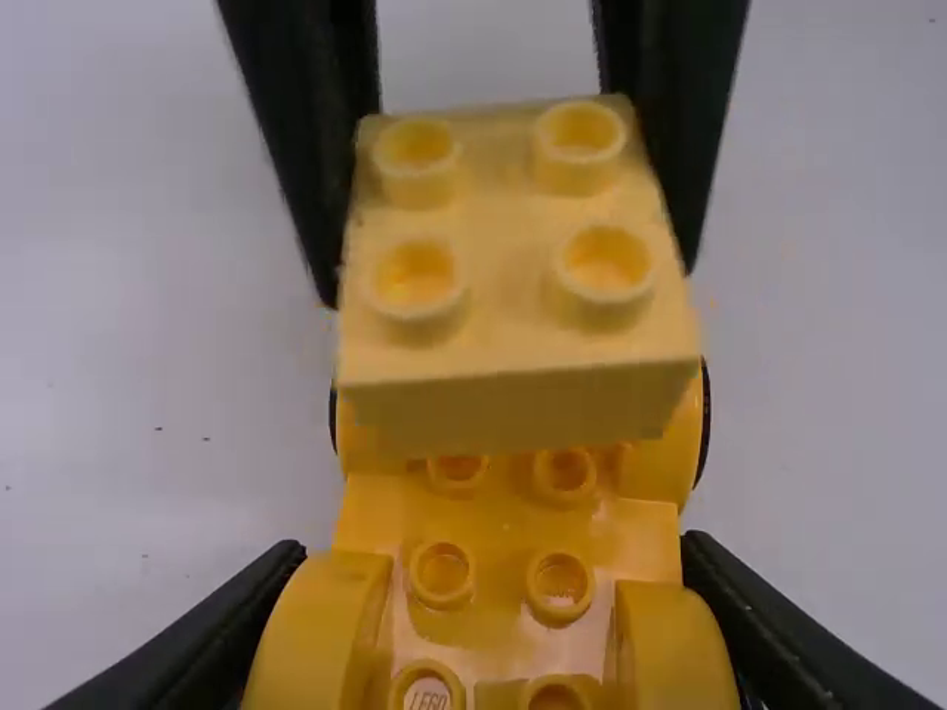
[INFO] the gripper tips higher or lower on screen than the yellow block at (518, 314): Lower.
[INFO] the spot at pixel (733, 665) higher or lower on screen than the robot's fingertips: Lower.
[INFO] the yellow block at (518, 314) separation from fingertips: 6cm.
